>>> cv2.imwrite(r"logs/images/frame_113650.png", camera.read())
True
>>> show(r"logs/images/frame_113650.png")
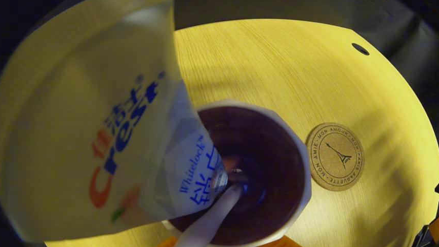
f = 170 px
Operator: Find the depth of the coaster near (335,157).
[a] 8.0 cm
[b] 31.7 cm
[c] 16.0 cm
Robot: [c]
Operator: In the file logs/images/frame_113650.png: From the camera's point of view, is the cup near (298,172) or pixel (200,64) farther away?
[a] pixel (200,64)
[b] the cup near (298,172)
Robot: [a]
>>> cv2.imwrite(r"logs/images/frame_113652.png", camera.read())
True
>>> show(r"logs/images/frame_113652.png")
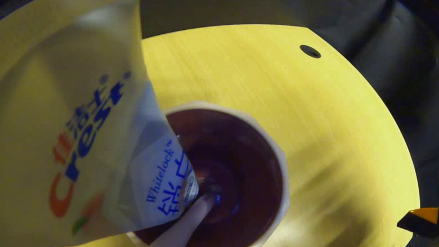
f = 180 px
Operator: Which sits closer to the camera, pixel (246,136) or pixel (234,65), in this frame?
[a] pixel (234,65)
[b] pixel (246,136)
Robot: [b]
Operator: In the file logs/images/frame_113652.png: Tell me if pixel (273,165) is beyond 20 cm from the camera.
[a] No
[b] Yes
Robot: [a]
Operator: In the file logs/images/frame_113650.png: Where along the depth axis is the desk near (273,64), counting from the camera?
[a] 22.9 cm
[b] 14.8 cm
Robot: [a]
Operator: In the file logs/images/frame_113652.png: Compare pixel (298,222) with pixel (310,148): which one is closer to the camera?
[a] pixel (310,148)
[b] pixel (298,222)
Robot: [b]
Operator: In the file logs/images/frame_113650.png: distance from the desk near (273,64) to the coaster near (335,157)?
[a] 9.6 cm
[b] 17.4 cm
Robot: [b]
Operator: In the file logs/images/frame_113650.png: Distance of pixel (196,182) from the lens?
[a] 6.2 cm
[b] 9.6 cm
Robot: [a]
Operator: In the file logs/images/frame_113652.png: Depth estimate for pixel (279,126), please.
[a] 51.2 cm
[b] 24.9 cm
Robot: [b]
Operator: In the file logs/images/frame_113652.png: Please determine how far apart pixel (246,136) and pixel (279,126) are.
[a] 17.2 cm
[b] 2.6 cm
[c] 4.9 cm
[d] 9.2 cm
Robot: [a]
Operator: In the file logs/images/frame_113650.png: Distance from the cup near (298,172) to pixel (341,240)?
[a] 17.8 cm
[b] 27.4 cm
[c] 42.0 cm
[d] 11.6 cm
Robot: [a]
